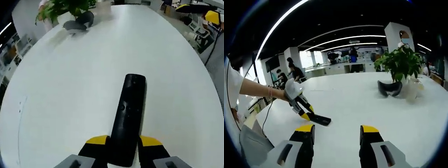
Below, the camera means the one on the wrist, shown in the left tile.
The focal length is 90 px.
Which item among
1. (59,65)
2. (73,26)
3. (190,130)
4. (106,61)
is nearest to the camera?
(190,130)

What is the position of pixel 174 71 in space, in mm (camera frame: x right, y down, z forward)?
(142, -34, 174)

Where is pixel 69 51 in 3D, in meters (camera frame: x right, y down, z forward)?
(-0.152, -0.112, 0.280)

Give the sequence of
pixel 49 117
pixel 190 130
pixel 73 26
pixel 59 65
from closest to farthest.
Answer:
1. pixel 190 130
2. pixel 49 117
3. pixel 59 65
4. pixel 73 26

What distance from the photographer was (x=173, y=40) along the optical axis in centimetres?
25.1

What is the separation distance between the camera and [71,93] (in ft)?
0.589

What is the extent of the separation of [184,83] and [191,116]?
7.4 cm

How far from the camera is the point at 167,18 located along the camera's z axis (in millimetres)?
2614

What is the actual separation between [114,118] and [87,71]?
12.5cm

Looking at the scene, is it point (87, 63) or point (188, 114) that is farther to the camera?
point (87, 63)

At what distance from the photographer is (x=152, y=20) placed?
39.2cm

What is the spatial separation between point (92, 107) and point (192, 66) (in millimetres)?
271

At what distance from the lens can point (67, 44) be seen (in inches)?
12.72

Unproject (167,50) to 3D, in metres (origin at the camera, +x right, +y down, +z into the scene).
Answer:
(0.156, -0.100, 0.217)

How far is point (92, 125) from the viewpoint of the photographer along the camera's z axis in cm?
13.7

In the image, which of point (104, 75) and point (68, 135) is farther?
point (104, 75)

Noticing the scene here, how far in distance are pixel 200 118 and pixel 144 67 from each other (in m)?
0.167

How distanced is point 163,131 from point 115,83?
12.4 centimetres

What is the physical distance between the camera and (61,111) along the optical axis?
16.0 centimetres

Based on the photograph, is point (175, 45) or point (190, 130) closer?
point (190, 130)

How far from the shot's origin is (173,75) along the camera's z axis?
0.167m

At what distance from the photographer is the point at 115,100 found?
0.513 ft

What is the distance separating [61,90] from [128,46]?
20.8 centimetres
